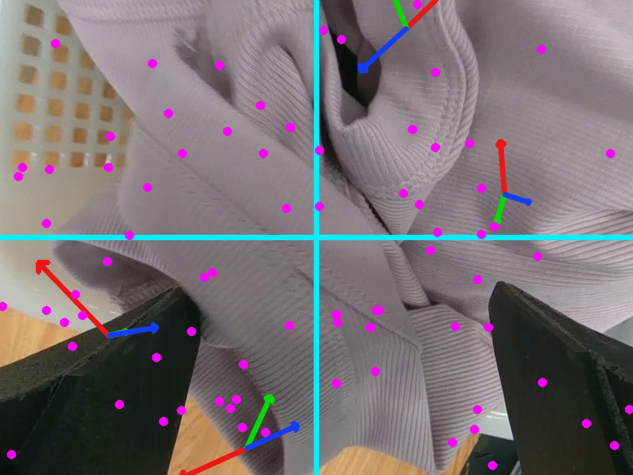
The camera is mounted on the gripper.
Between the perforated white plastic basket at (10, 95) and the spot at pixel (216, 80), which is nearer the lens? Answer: The spot at pixel (216, 80).
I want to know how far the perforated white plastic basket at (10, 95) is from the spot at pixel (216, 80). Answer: 96 millimetres.
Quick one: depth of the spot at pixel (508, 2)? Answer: 115 millimetres.
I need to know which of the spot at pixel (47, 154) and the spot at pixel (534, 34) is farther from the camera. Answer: The spot at pixel (47, 154).
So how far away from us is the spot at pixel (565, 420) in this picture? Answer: 96 millimetres.
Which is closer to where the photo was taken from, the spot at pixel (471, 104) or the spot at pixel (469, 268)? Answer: The spot at pixel (471, 104).
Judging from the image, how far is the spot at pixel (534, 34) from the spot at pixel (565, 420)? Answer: 85 millimetres.
